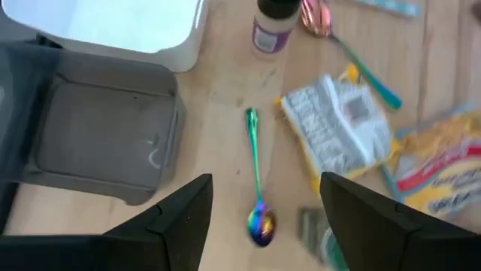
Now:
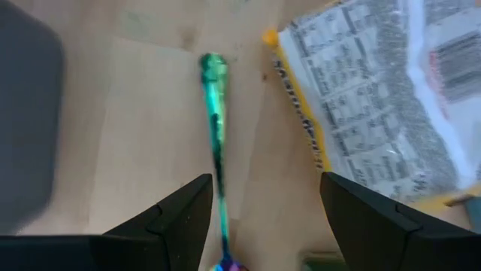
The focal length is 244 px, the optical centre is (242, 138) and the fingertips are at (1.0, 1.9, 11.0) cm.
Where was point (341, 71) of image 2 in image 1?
[306, 112]
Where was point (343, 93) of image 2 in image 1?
[308, 121]
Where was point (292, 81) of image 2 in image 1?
[288, 118]
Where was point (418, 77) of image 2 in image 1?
[339, 114]
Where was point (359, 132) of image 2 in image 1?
[316, 136]
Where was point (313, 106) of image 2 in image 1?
[297, 127]
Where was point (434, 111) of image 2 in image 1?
[347, 127]
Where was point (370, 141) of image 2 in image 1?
[321, 140]
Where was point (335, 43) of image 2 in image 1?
[303, 102]
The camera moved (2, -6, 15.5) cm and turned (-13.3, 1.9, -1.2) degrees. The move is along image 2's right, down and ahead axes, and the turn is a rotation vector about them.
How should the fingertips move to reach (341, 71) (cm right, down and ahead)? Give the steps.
Match in image 1: (306, 112)
Lens distortion: small
Without the rotation = (306, 112) rotated by (13.3, -1.9, 1.2) degrees = (302, 54)
Disparity in x = 302 - 341 = -39 px
Pixels from centre = 302 - 242 = 60 px
Depth = (focal length · move right - pixels from centre · move ahead) / disparity = (244 · 2 - 60 · 15.5) / (-39) = (488 - 930) / (-39) = -442 / (-39) = 11.3 cm
Right of the camera = (x - centre x) · depth / focal length = (341 - 242) · 11.3 / 244 = 4.6 cm
Down from the camera = (y - centre y) · depth / focal length = (71 - 138) · 11.3 / 244 = -3.1 cm
Offset = (right, down, depth) - fingertips = (4.6, -3.1, 11.3) - (1.0, 1.9, 11.0) = (3.6, -5.0, 0.3) cm
Would the fingertips close on that exact spot? no
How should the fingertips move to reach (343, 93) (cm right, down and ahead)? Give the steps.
Match in image 1: (308, 121)
Lens distortion: small
Without the rotation = (308, 121) rotated by (13.3, -1.9, 1.2) degrees = (303, 64)
Disparity in x = 303 - 343 = -40 px
Pixels from centre = 303 - 242 = 61 px
Depth = (focal length · move right - pixels from centre · move ahead) / disparity = (244 · 2 - 61 · 15.5) / (-40) = (488 - 945.5) / (-40) = -457.5 / (-40) = 11.4 cm
Right of the camera = (x - centre x) · depth / focal length = (343 - 242) · 11.4 / 244 = 4.7 cm
Down from the camera = (y - centre y) · depth / focal length = (93 - 138) · 11.4 / 244 = -2.1 cm
Offset = (right, down, depth) - fingertips = (4.7, -2.1, 11.4) - (1.0, 1.9, 11.0) = (3.7, -4.0, 0.4) cm
Would the fingertips close on that exact spot? no
